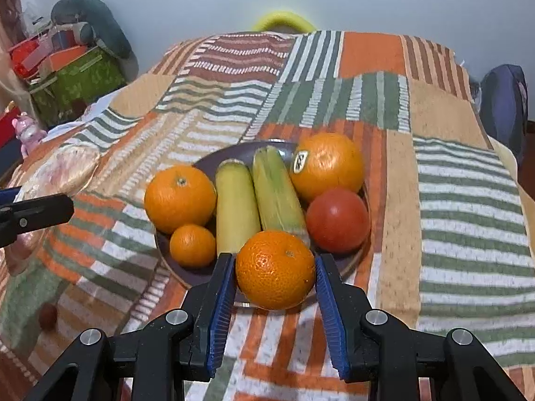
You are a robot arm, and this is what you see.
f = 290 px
**Question:** Smaller in real life: the small red fruit near x=337, y=219 or the large orange near x=275, y=266?
**Answer:** The large orange.

**Question:** To place the plate near x=243, y=152 at the small red fruit near x=337, y=219, which direction across the image would it travel, left or right?
**Answer:** Right.

**Question:** In the camera image, is the plate near x=243, y=152 up or down from the small red fruit near x=337, y=219?
**Answer:** Up.

**Question:** Vertically in the frame, which direction is the large orange near x=275, y=266 from the plate near x=243, y=152: down or up?
**Answer:** Down.

**Question:** The small red fruit near x=337, y=219 is the target. Does the large orange near x=275, y=266 need to go farther from the camera or closer to it to reach it? Answer with one word.
**Answer:** Farther.

**Question:** compared to the plate near x=243, y=152, is the large orange near x=275, y=266 farther from or closer to the camera?
**Answer:** Closer.

